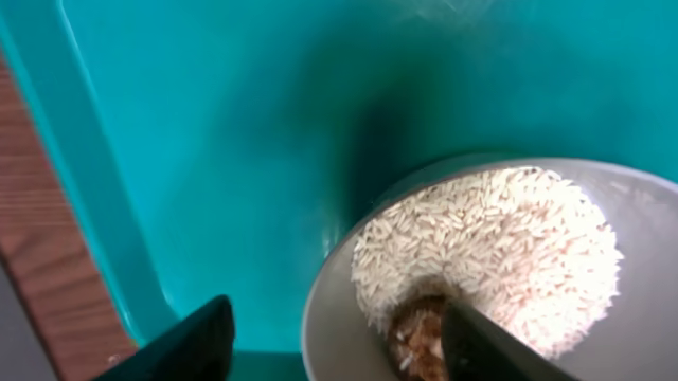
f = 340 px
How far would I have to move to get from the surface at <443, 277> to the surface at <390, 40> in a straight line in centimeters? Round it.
My estimate is 9 cm.

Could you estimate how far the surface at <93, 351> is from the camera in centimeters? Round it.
20 cm, roughly.

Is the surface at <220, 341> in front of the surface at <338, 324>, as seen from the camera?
yes

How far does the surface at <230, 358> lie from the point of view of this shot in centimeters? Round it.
9 cm or so.

